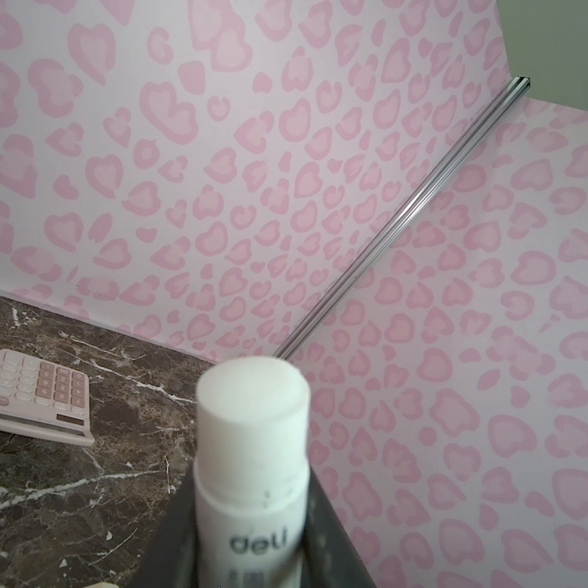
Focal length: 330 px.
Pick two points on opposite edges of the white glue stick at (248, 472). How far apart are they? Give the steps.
Actual size ≈ 2.3 cm
Endpoints: (193, 472), (309, 472)
Apparent size = 309 - 193 = 116 px
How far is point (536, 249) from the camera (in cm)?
67.3
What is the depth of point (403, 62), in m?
0.658
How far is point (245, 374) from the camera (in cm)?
6.6
